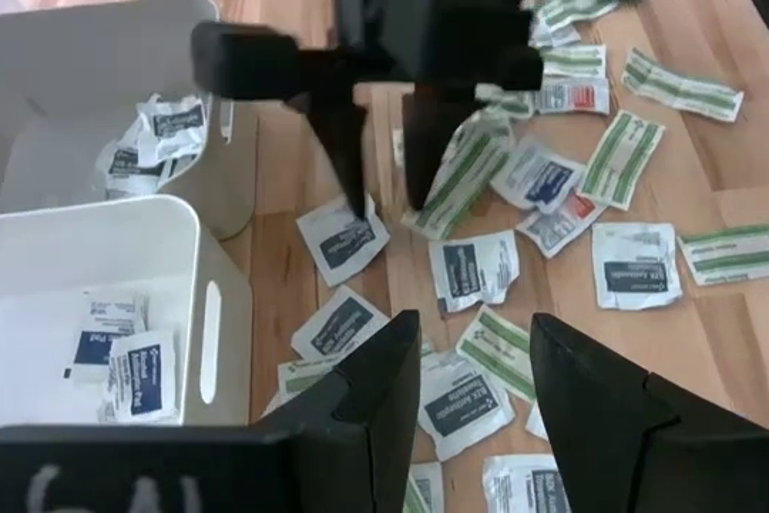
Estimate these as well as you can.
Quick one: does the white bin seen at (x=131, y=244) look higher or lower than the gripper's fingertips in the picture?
higher
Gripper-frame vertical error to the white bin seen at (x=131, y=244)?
2.2 centimetres down
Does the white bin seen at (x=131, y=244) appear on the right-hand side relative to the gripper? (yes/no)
no
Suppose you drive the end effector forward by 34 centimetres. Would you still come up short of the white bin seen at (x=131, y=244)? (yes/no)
no
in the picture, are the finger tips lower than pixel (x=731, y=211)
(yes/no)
yes
